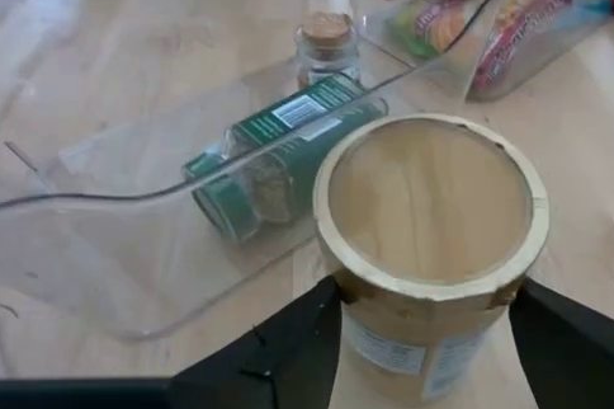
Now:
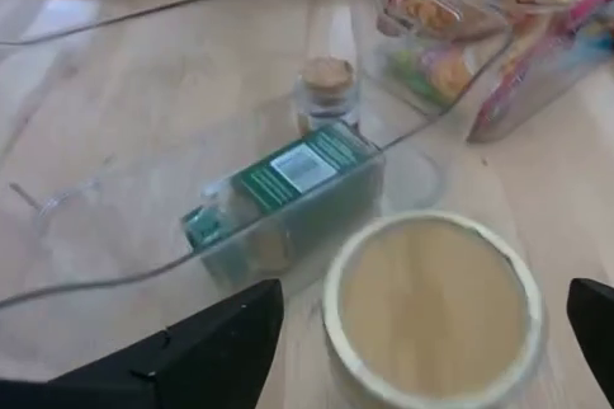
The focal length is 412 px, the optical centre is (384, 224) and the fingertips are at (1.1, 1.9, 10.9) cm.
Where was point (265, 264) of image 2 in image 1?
[269, 214]
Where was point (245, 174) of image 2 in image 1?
[245, 121]
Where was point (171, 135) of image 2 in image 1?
[170, 99]
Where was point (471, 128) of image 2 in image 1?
[470, 85]
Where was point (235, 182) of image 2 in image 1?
[236, 128]
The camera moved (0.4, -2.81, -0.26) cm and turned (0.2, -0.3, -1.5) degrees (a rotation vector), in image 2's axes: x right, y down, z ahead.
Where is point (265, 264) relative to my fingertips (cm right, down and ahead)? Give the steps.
Match in image 1: (269, 214)
Lens distortion: small
Without the rotation = (269, 214) rotated by (-0.2, 0.3, 1.5) degrees = (272, 212)
Disparity in y = 212 − 264 = -52 px
Pixels from centre = 212 − 224 = -12 px
Depth = (focal length × move down − pixels from centre × move ahead) / disparity = (412 × (-2.81) − (-12) × (-0.26)) / (-52) = (-1157.72 − 3.12) / (-52) = -1160.84 / (-52) = 22.3 cm
Right of the camera = (x − centre x) × depth / focal length = (265 − 384) × 22.3 / 412 = -6.4 cm
Down from the camera = (y − centre y) × depth / focal length = (264 − 224) × 22.3 / 412 = 2.2 cm
Offset = (right, down, depth) − fingertips = (-6.4, 2.2, 22.3) − (1.1, 1.9, 10.9) = (-7.5, 0.3, 11.4) cm
Between the fingers? no
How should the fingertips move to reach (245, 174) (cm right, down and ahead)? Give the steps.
Match in image 1: (245, 121)
Lens distortion: small
Without the rotation = (245, 121) rotated by (-0.2, 0.3, 1.5) degrees = (250, 119)
Disparity in y = 119 − 174 = -55 px
Pixels from centre = 119 − 224 = -105 px
Depth = (focal length × move down − pixels from centre × move ahead) / disparity = (412 × (-2.81) − (-105) × (-0.26)) / (-55) = (-1157.72 − 27.3) / (-55) = -1185.02 / (-55) = 21.5 cm
Right of the camera = (x − centre x) × depth / focal length = (245 − 384) × 21.5 / 412 = -7.3 cm
Down from the camera = (y − centre y) × depth / focal length = (174 − 224) × 21.5 / 412 = -2.6 cm
Offset = (right, down, depth) − fingertips = (-7.3, -2.6, 21.5) − (1.1, 1.9, 10.9) = (-8.4, -4.5, 10.6) cm
Between the fingers? no
